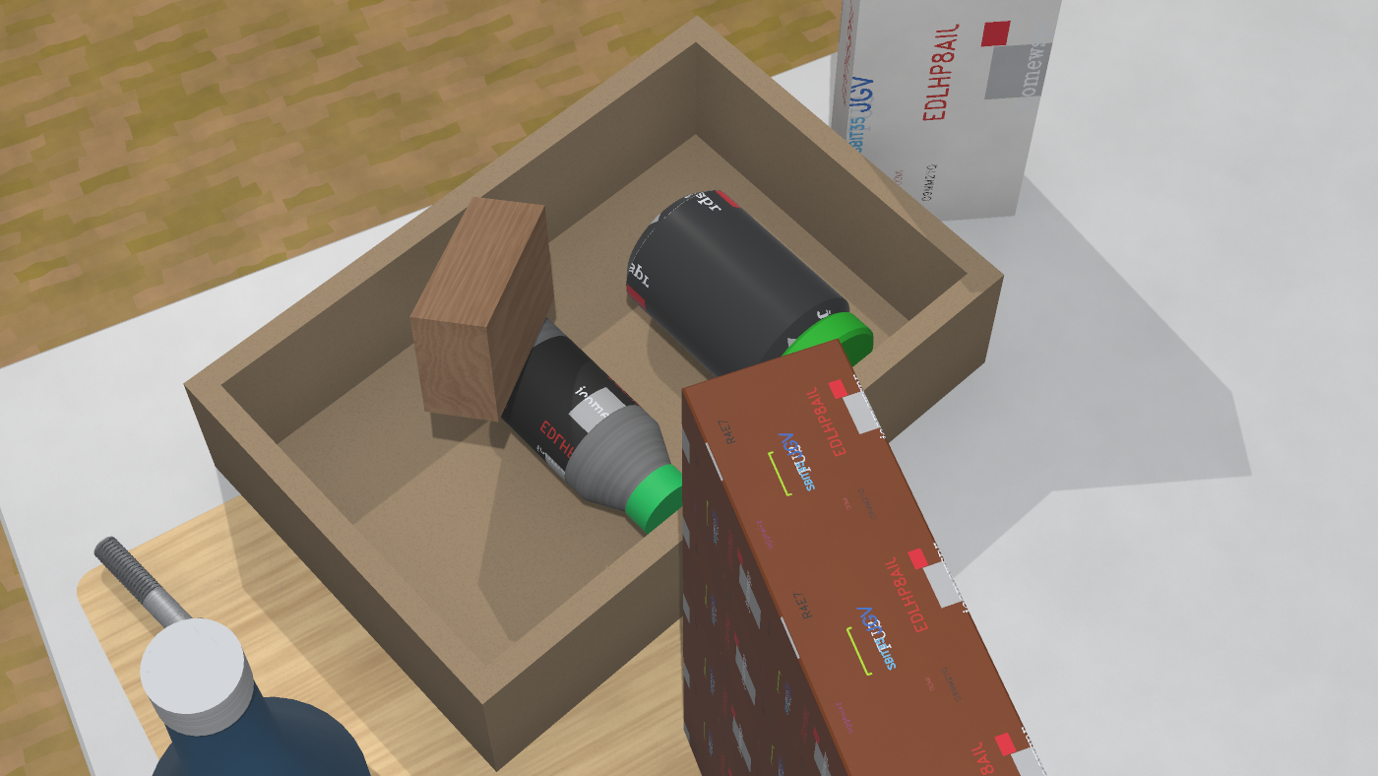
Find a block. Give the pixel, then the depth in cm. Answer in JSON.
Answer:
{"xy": [483, 308], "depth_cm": 92.7}

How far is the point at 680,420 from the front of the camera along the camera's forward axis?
1.03m

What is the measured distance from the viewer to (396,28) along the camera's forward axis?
2.08m

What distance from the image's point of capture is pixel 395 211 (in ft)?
6.48

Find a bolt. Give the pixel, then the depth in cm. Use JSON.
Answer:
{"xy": [140, 582], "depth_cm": 97.7}

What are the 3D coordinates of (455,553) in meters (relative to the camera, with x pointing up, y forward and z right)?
(-0.074, 0.996, -0.104)

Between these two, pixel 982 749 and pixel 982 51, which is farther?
pixel 982 51

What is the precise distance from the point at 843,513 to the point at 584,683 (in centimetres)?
29.7

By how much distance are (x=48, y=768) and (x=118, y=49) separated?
70.2cm

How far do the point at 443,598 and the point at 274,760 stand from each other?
291 mm

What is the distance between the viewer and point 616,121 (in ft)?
3.44

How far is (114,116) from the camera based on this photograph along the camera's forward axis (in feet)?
6.65

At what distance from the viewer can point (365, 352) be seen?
102.6 centimetres

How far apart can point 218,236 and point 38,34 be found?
0.972 ft

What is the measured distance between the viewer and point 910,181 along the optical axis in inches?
41.73

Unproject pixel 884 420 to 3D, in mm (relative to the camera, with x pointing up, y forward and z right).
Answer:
(-15, 1003, 88)

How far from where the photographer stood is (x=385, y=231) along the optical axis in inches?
42.84

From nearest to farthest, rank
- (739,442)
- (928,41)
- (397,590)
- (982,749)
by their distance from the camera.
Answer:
(982,749)
(739,442)
(397,590)
(928,41)

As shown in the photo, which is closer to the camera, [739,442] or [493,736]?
[739,442]
